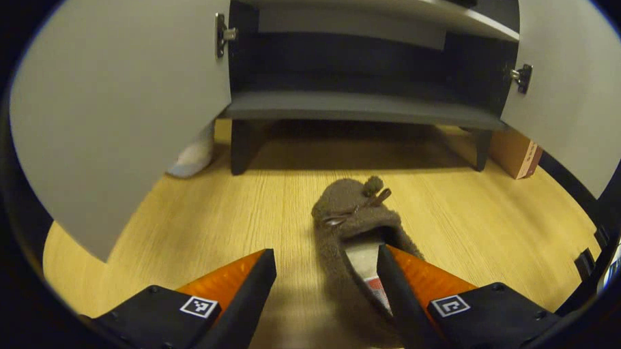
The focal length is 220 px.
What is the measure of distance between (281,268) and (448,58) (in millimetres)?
696

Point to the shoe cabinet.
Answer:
(359, 54)

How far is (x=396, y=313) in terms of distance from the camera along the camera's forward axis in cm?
9.0

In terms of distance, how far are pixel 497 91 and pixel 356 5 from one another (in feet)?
1.213

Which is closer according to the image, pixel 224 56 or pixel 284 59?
pixel 224 56

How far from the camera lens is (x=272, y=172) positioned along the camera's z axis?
15.24 inches

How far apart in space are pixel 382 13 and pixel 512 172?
0.554 m

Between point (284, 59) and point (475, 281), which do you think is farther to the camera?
point (284, 59)

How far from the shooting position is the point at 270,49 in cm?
48.0

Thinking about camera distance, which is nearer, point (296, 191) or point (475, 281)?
point (475, 281)

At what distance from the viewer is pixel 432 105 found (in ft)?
1.083

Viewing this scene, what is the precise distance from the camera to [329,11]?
399 mm

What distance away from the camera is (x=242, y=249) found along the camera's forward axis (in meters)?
0.260

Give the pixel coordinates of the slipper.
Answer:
(347,228)

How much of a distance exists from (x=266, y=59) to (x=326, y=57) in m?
0.162

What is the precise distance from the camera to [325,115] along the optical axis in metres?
0.301

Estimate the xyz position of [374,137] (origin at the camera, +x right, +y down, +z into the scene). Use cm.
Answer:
(15.1, -9.9, 49.6)

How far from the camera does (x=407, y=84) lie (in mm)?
451

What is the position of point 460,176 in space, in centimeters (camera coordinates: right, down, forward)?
(31.5, 1.1, 38.3)
